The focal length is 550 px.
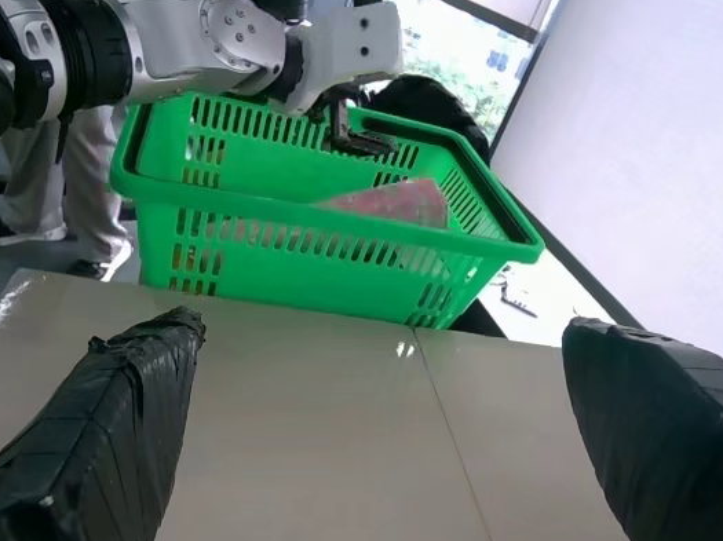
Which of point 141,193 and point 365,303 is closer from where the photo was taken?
point 141,193

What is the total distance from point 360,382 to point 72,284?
25.5cm

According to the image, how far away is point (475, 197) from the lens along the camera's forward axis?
0.675 m

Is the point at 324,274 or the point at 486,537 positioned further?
the point at 324,274

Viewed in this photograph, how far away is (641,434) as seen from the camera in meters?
0.079

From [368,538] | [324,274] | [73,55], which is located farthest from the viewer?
[324,274]

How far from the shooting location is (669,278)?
0.942m

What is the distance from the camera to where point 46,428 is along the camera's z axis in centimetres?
6.0

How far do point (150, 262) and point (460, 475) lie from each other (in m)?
0.313

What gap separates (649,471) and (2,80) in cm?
28.2

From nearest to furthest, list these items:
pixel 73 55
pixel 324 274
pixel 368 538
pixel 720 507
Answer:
pixel 720 507
pixel 73 55
pixel 368 538
pixel 324 274

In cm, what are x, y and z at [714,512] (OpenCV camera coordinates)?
(4.3, 3.0, 6.8)

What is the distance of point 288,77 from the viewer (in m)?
0.396

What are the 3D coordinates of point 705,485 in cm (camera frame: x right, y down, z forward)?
(4.2, 2.7, 6.8)

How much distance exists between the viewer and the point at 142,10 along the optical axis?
301 millimetres

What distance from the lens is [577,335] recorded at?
9.8cm

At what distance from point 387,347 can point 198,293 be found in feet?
0.605

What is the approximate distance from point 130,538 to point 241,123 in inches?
26.01

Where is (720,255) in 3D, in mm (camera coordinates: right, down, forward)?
(549, -22, 865)

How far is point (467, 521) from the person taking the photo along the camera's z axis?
0.386m

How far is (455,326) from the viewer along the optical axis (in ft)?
2.114
